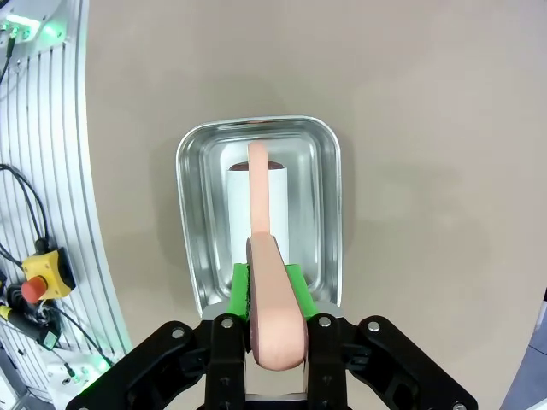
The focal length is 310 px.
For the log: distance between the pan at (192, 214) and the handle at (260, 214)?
0.105 metres.

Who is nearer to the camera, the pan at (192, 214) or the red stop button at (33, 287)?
The pan.

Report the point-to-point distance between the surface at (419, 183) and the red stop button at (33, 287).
0.560 metres.

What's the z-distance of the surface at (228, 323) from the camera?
0.104 metres.

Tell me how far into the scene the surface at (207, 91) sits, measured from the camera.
0.272 metres.

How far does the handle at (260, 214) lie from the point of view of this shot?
0.177 metres.

